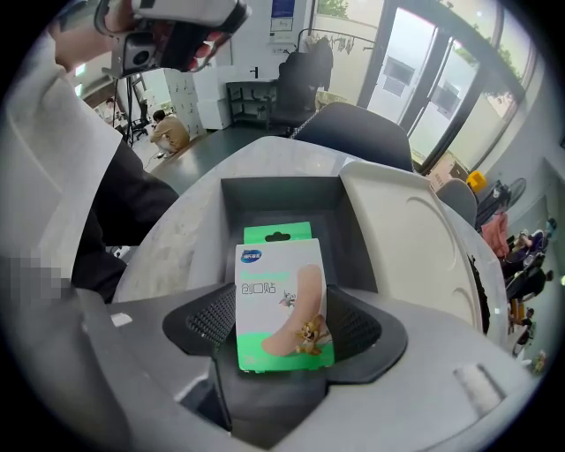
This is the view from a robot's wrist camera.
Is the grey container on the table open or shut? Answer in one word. Open
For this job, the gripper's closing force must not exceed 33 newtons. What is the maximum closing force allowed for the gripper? The maximum closing force allowed is 33 newtons.
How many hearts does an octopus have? An octopus has three hearts.
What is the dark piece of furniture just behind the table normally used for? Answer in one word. Sitting
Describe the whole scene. A gripper is positioned over a table where a green-and-white package with cartoon characters sits in front of an open grey container, with a pale lid-like piece to its right. Behind the table are dark chairs, a desk and large glass doors. A person is crouching or sitting in the background on the left, and more people can be seen at the right edge.
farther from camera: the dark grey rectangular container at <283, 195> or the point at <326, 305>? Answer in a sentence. Between the dark grey rectangular container at <283, 195> and the point at <326, 305>, the object deeper in the scene is the dark grey rectangular container at <283, 195>.
